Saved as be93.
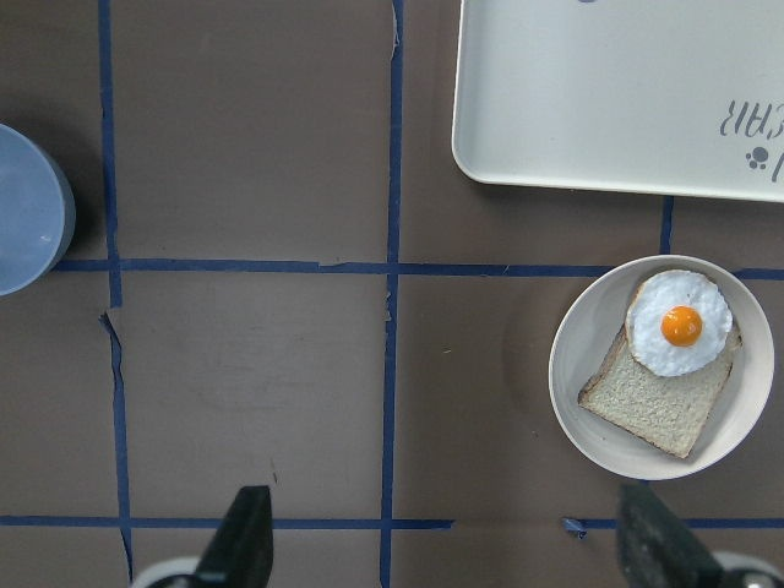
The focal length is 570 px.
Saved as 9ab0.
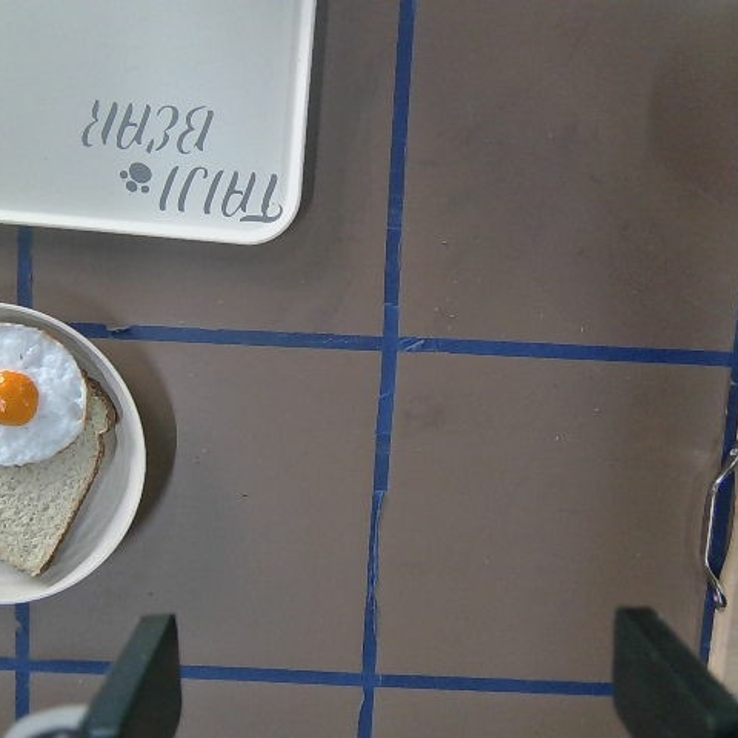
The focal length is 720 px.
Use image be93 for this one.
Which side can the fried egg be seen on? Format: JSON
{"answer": "right"}
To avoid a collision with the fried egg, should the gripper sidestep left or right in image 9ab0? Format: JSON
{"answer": "right"}
